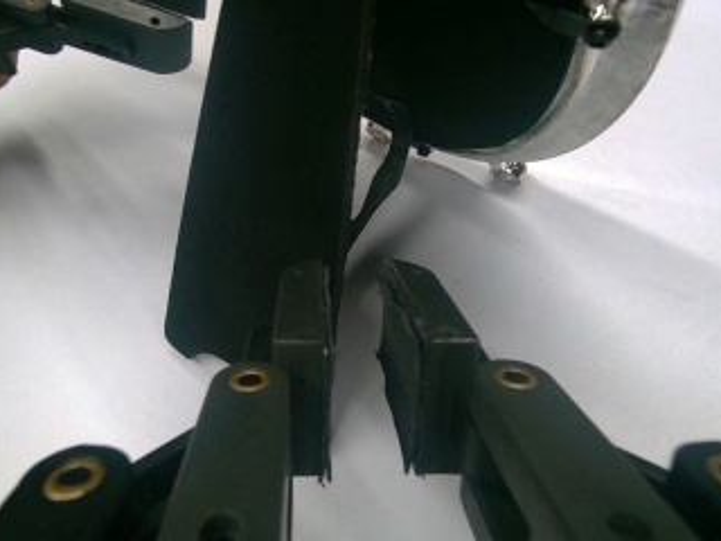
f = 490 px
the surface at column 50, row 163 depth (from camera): 239 mm.
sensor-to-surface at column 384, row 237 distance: 185 mm.
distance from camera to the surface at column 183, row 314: 154 mm.
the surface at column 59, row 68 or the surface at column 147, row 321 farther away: The surface at column 59, row 68.
